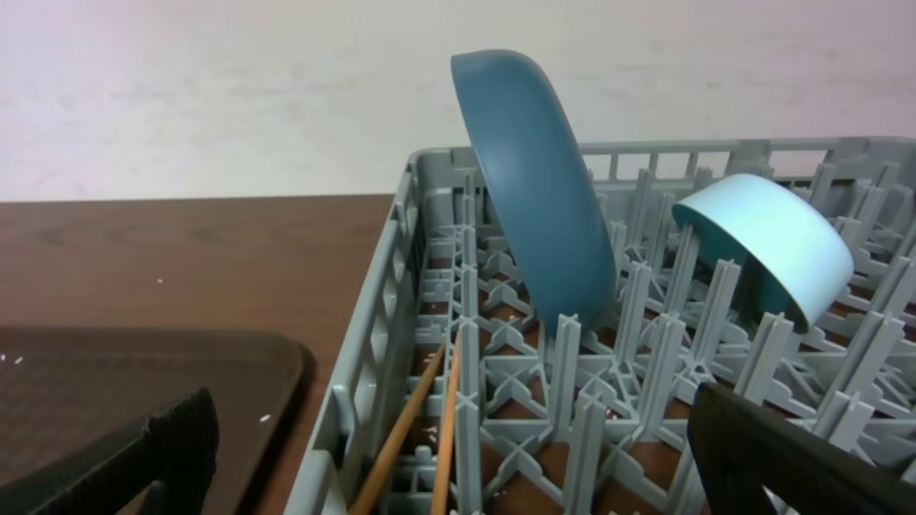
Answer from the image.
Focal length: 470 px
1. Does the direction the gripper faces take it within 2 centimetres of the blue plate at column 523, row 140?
no
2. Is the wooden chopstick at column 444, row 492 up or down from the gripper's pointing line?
down
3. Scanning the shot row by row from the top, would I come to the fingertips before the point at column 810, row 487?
yes
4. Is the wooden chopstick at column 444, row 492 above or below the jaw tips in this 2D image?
below
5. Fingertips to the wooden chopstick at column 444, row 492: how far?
16.4 centimetres
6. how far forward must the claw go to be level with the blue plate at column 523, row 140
15.8 centimetres
